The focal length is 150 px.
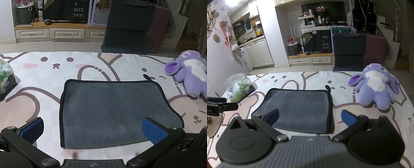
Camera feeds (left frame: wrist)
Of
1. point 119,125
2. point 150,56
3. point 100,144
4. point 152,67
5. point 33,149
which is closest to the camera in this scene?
point 33,149

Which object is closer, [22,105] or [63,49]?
[22,105]

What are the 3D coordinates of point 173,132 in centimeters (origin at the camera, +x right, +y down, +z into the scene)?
(4.7, 3.2, 8.9)

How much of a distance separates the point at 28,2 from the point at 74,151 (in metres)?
2.082

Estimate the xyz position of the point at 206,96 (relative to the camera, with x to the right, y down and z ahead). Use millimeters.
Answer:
(358, 41, 428)

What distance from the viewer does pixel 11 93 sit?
34.6 centimetres

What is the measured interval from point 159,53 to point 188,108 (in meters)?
2.035

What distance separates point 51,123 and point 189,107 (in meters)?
0.410

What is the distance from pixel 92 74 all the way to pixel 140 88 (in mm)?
151

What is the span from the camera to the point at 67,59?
48.8 centimetres

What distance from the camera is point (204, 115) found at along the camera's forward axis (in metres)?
0.411

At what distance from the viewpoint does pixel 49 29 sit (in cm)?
181.3

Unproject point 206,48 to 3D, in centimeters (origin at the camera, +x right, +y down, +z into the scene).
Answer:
(204.7, -70.1, 240.7)

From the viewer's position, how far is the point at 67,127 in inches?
11.46

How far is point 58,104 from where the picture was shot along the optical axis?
0.353 m

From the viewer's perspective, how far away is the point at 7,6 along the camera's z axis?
1.439m

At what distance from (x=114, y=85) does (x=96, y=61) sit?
0.130 meters

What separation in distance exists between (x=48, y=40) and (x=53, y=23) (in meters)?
0.251

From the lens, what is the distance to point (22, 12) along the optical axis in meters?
1.617

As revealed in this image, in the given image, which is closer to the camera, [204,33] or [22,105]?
[22,105]

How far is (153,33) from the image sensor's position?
1.887 m

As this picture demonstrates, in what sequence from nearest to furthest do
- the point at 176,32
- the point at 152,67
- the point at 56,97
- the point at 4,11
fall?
the point at 56,97 → the point at 152,67 → the point at 4,11 → the point at 176,32

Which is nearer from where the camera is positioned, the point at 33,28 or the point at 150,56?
the point at 150,56
